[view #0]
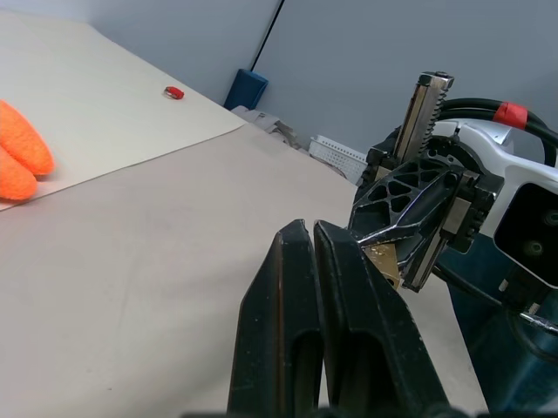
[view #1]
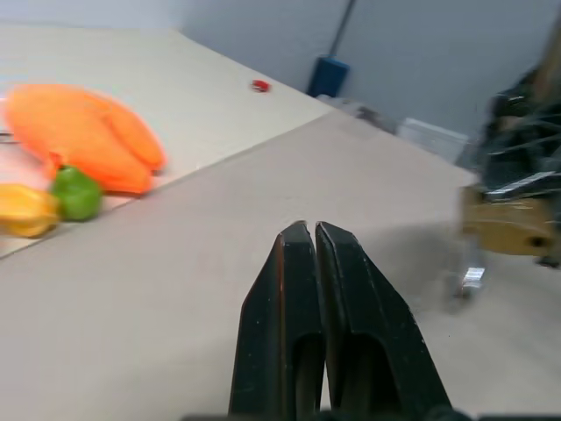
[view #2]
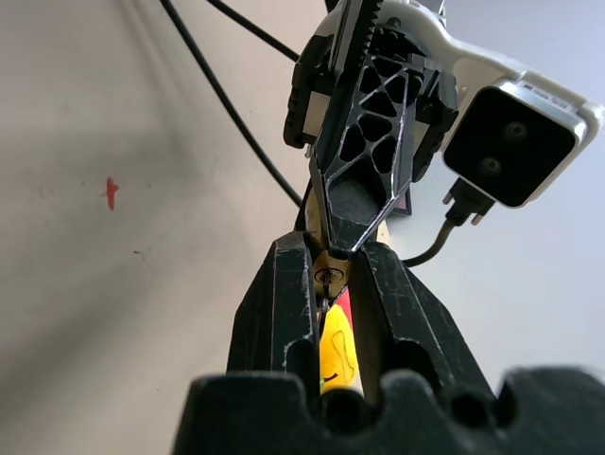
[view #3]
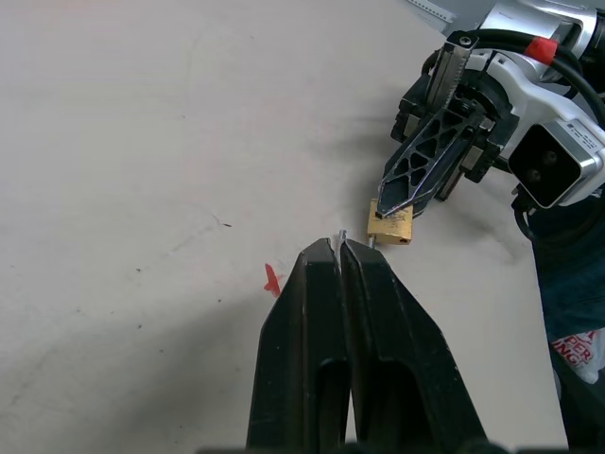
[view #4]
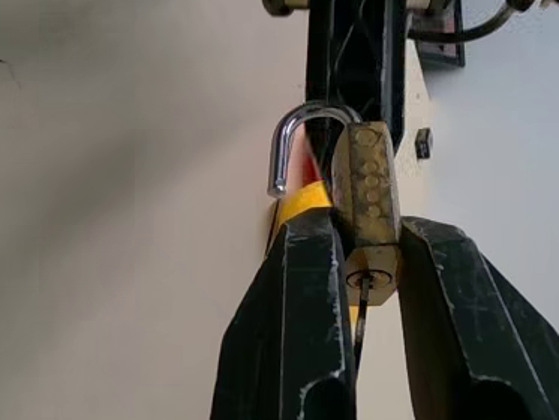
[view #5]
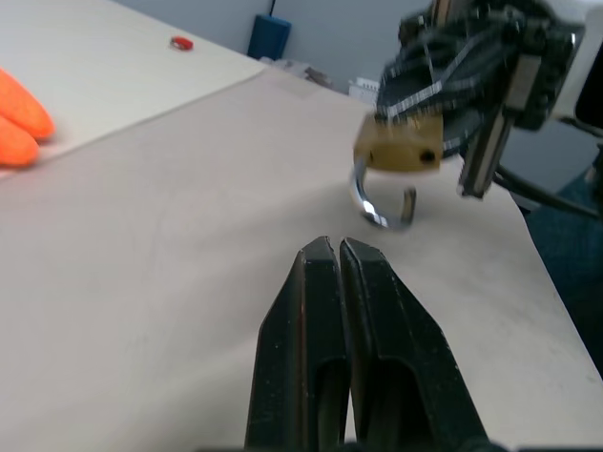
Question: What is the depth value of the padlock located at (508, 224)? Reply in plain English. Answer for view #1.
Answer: It's roughly 101 mm from the lens.

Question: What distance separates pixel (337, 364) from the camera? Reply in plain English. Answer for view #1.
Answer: I'd estimate 66 mm.

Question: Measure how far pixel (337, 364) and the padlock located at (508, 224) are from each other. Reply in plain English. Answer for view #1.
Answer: I get 71 mm.

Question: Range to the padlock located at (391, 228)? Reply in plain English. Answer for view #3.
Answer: It's 195 mm away.

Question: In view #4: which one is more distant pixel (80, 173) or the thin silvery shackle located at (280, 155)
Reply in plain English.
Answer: Pixel (80, 173) is farther.

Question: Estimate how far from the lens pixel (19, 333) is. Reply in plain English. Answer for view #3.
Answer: About 112 mm from the camera.

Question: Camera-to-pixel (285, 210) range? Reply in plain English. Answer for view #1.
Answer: Roughly 308 mm.

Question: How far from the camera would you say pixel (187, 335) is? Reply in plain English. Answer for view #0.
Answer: About 209 mm from the camera.

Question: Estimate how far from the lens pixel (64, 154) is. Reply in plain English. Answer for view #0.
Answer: Approximately 303 mm.

